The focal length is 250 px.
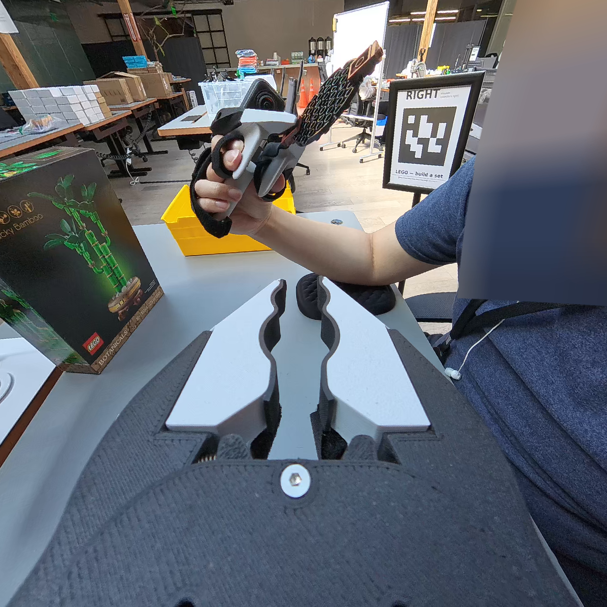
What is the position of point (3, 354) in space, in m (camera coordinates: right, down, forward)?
(-0.490, 0.083, 0.416)

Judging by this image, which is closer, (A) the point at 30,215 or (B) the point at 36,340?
(A) the point at 30,215

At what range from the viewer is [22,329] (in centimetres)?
32.1

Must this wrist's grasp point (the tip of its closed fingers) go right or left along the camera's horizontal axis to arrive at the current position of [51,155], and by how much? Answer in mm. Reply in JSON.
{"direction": "left", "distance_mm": 310}

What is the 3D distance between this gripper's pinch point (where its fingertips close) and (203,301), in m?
0.400

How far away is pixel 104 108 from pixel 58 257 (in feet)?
11.687

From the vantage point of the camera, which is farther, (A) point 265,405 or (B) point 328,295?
(B) point 328,295

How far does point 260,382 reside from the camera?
7.5 centimetres

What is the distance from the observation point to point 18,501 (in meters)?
0.276

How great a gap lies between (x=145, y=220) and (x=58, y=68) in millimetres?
4980

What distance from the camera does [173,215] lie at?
0.588 meters

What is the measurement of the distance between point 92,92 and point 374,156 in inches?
133.28

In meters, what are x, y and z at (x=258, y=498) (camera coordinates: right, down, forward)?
(-0.008, 0.037, 0.048)

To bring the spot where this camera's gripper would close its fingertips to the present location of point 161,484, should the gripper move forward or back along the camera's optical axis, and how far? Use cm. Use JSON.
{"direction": "back", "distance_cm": 10.3}

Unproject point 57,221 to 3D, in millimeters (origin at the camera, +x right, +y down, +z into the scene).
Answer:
(-295, -99, 306)

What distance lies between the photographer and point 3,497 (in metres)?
0.278

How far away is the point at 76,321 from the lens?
0.343 m

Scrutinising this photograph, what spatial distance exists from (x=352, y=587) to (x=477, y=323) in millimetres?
355

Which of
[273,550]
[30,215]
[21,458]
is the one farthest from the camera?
[21,458]

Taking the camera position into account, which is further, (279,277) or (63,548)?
(279,277)

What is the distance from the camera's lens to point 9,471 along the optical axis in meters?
0.296

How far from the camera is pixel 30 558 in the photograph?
0.243m

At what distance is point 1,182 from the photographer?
252 mm

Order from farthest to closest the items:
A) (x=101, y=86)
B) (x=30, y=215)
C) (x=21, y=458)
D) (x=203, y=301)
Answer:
1. (x=101, y=86)
2. (x=203, y=301)
3. (x=21, y=458)
4. (x=30, y=215)

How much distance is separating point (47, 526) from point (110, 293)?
0.277 m

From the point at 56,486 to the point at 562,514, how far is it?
545mm

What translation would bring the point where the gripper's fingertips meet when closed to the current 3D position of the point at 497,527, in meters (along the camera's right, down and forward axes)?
(0.036, 0.056, -0.106)
